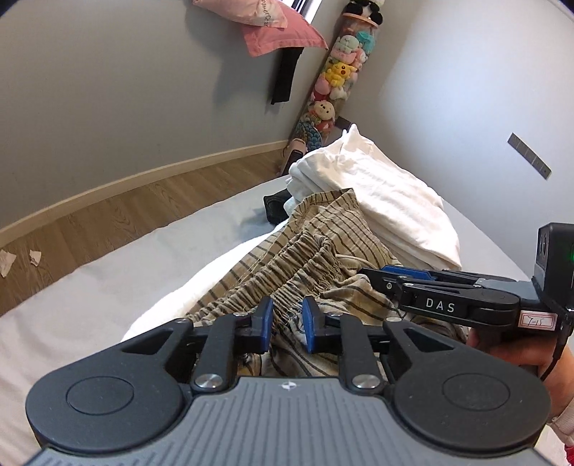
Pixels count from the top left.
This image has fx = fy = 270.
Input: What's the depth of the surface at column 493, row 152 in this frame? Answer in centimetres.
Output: 138.6 cm.
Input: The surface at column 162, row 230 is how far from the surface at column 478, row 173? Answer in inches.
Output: 77.6 in.
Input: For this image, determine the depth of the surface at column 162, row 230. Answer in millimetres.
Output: 362 mm.
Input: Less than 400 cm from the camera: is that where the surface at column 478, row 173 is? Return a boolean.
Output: True
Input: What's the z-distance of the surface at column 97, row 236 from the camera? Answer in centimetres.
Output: 83.4 cm.
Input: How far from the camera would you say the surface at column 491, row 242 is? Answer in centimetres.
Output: 96.9 cm.
